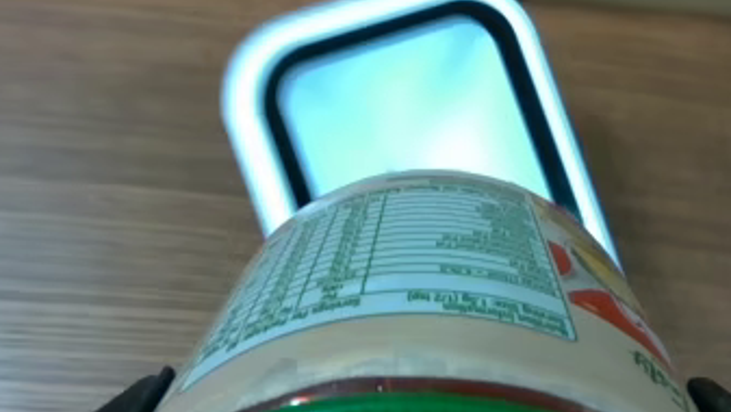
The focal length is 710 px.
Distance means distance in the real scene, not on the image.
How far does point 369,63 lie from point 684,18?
182 millimetres

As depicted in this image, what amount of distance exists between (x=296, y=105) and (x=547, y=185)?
73 millimetres

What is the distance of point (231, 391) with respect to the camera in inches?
2.72

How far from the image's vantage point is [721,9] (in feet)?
0.961

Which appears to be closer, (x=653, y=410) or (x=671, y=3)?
(x=653, y=410)

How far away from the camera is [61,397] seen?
24.3 cm

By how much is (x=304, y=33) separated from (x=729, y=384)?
195mm

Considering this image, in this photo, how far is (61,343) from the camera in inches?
9.80

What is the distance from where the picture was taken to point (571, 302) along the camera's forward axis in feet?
0.250

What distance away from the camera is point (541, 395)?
6.2cm

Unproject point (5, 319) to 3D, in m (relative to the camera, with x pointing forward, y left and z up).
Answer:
(0.251, 0.120, -0.038)

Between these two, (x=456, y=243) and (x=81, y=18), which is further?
(x=81, y=18)

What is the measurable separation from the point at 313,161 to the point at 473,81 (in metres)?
0.051

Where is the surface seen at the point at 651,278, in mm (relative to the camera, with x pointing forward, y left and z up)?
(260, -109, -28)

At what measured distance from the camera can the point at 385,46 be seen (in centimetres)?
19.2

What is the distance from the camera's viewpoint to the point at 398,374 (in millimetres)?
63

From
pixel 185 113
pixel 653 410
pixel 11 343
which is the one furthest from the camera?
pixel 185 113

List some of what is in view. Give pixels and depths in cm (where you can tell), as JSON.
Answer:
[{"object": "green-lidded jar", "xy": [437, 313], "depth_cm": 7.0}, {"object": "lit scanner window", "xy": [395, 94]}]
